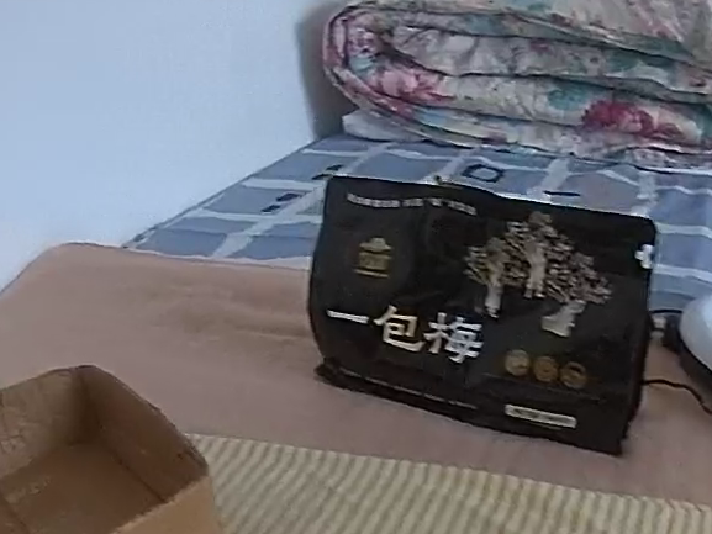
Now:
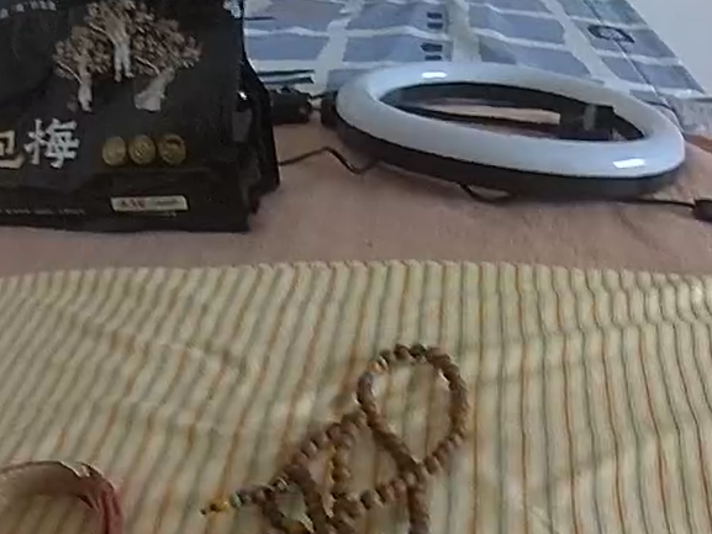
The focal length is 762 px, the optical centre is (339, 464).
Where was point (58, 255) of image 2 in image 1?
[453, 446]
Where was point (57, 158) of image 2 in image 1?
[457, 354]
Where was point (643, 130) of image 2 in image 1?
out of view
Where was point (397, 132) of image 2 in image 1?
out of view
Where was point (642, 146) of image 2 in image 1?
out of view
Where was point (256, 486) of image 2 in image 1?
out of view
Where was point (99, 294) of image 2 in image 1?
[505, 499]
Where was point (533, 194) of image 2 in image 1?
out of view
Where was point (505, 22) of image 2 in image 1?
out of view
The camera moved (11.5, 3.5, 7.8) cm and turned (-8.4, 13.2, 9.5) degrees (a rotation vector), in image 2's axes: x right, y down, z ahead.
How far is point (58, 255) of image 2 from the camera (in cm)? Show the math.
Match in image 1: (453, 446)
Lens distortion: too large to triangulate
Depth ≈ 41.0 cm
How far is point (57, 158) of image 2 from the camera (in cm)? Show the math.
Match in image 1: (457, 354)
Lens distortion: too large to triangulate
Depth ≈ 41.0 cm
